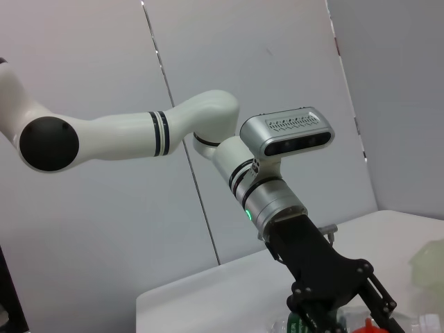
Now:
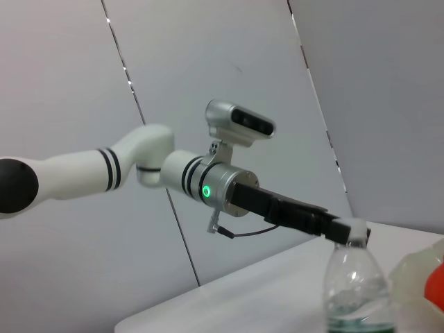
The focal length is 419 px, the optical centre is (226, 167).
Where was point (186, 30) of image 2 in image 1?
[219, 11]
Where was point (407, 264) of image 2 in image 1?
[430, 251]
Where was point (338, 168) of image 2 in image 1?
[365, 158]
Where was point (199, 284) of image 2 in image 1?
[219, 262]
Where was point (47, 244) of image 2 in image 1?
[75, 214]
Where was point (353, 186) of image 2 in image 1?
[378, 175]
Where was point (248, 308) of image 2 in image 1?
[267, 286]
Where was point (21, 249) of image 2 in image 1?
[51, 217]
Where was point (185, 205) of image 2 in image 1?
[209, 184]
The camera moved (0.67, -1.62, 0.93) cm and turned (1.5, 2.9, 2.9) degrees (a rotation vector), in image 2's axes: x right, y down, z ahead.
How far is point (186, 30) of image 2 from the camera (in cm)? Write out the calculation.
In image 1: (219, 11)
Lens distortion: small
Without the rotation = (219, 11) rotated by (-1.5, -2.9, -2.9) degrees = (190, 24)
Disparity in y = 24 - 30 = -6 px, too small to triangulate
Estimated depth ~ 90.7 cm
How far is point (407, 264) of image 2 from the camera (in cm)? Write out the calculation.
In image 1: (430, 251)
Lens distortion: small
Without the rotation = (430, 251) rotated by (-1.5, -2.9, -2.9) degrees = (410, 251)
Disparity in y = 251 - 264 = -13 px
Pixels from centre = 251 - 167 = 84 px
Depth = (focal length * move down - pixels from centre * move ahead) / disparity = (419 * (-1.62) - 84 * 0.93) / (-13) = (-678.78 - 78.12) / (-13) = -756.9 / (-13) = 58.2 cm
